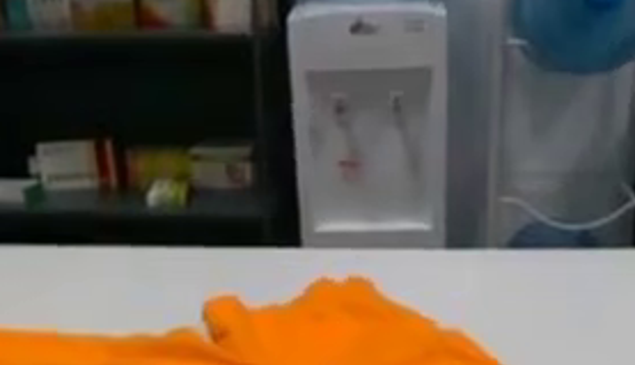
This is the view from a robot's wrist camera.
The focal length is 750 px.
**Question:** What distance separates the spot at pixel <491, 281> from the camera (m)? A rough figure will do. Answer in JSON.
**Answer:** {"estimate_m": 0.5}

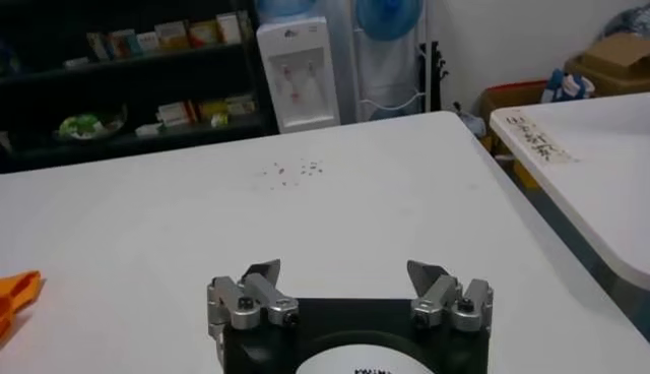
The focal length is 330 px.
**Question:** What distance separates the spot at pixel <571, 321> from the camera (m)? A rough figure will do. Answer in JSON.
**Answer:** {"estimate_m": 0.3}

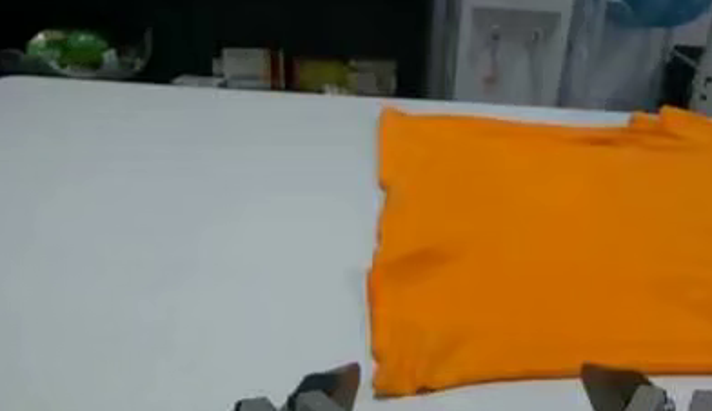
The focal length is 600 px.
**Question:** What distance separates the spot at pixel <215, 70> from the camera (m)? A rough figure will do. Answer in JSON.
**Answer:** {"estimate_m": 1.9}

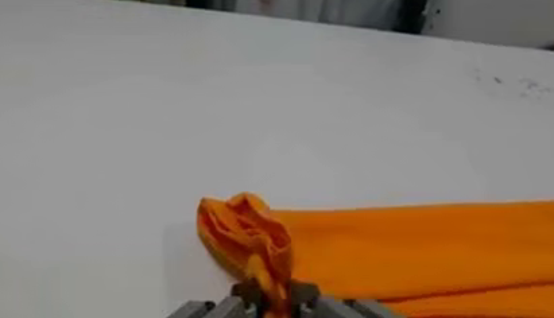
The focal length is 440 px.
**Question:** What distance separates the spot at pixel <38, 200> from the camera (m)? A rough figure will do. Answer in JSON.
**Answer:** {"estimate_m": 0.3}

